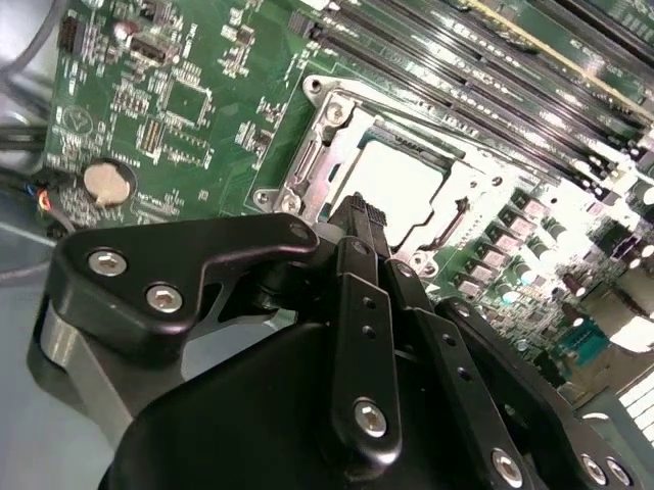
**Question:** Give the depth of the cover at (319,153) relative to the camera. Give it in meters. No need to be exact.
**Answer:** 0.17

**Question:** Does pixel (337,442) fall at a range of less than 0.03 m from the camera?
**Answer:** No

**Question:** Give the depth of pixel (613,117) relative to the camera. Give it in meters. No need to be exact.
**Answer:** 0.17

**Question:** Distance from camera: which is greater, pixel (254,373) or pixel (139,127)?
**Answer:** pixel (139,127)

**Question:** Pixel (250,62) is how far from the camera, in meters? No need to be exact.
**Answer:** 0.16

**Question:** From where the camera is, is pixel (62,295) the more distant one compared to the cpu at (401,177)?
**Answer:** No

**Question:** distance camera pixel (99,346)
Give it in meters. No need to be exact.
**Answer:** 0.07

